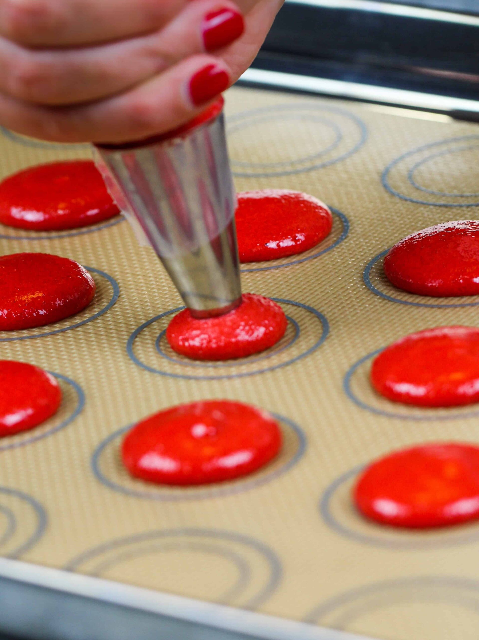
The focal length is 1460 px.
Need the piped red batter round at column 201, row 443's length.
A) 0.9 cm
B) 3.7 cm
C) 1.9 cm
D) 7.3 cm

B

